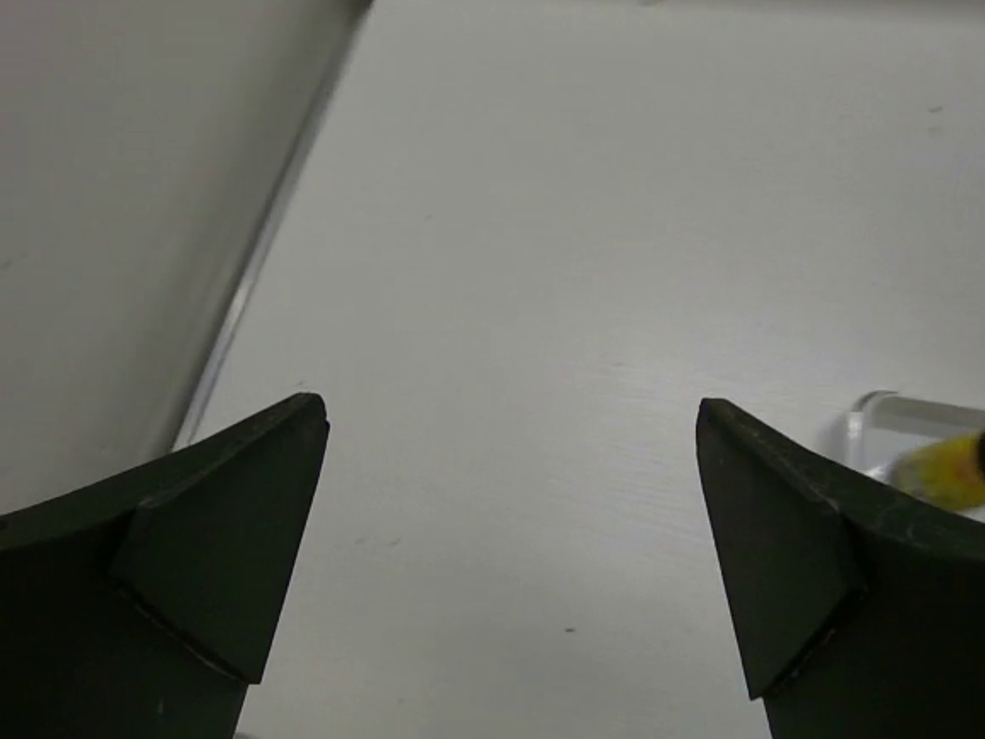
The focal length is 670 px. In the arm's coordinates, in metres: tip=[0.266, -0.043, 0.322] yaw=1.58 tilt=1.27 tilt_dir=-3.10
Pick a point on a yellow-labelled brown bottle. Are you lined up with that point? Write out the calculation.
Yellow-labelled brown bottle: at (962, 464)
Where the gripper would land, going straight down: (575, 542)
Offset right in the image ≈ 0.197 m
Offset up in the image ≈ 0.025 m
Image right, in the arm's axes = (cos(yaw), sin(yaw)) = (cos(1.58), sin(1.58)) = (-0.009, 1.000)
Image up, in the arm's axes = (-sin(yaw), cos(yaw)) = (-1.000, -0.009)
Move = offset right · image right + offset up · image up = 0.197 · (-0.009, 1.000) + 0.025 · (-1.000, -0.009) = (-0.027, 0.197) m
Target = tip + move = (0.266, -0.043) + (-0.027, 0.197) = (0.239, 0.154) m
Distance to move = √((-0.027)² + 0.197²) = 0.199 m
Lined up (within 0.02 m)? 0.199 ≥ 0.02, so no
